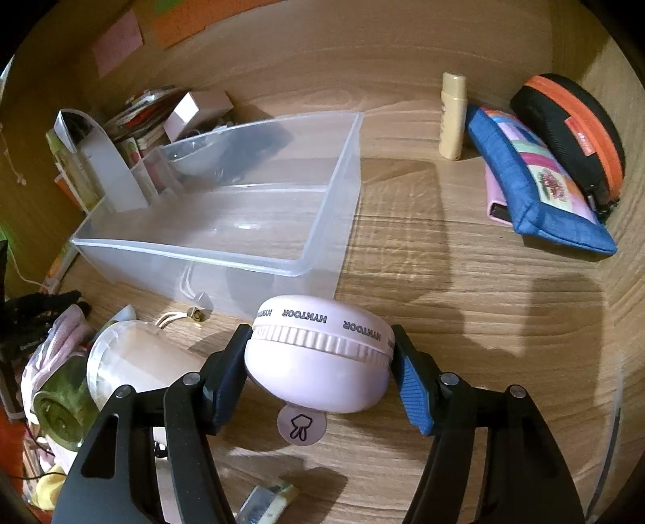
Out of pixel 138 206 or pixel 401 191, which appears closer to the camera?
pixel 401 191

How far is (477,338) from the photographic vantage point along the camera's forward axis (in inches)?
4.89

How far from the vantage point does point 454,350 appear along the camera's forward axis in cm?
12.4

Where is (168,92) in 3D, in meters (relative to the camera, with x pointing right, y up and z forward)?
(-0.207, 0.244, 0.234)

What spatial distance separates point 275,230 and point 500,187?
0.191 m

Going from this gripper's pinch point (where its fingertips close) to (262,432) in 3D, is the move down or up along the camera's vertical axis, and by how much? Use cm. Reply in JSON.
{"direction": "down", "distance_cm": 5.4}

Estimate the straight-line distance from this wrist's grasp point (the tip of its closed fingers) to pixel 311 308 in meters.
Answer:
0.051

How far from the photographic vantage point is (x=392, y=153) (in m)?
0.263

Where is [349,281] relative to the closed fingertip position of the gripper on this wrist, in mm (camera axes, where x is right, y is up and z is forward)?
(20, 28, 38)

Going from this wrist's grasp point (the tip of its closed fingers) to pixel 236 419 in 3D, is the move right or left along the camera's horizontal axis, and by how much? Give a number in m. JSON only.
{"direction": "left", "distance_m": 0.049}

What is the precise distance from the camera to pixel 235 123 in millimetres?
293

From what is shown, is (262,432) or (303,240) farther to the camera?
(303,240)

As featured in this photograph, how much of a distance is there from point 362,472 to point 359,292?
11.0 cm

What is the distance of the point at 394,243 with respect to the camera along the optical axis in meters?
0.181

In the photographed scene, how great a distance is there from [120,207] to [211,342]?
0.804ft

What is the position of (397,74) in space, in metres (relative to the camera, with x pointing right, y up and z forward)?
(0.092, 0.225, 0.213)

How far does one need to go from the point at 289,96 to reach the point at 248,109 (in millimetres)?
64

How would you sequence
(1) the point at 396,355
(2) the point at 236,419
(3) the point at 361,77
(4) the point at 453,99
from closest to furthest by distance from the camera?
(1) the point at 396,355 → (2) the point at 236,419 → (4) the point at 453,99 → (3) the point at 361,77

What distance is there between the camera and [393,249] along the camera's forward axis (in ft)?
0.582

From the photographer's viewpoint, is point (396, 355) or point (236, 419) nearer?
point (396, 355)

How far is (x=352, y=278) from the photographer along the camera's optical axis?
0.168 metres

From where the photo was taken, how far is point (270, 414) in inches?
4.76

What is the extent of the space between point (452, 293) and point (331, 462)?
4.93 inches

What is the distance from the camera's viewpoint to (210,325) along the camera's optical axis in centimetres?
16.4

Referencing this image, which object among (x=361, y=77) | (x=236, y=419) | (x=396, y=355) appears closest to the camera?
(x=396, y=355)

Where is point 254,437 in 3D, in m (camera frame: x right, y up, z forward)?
(-0.036, -0.094, 0.113)
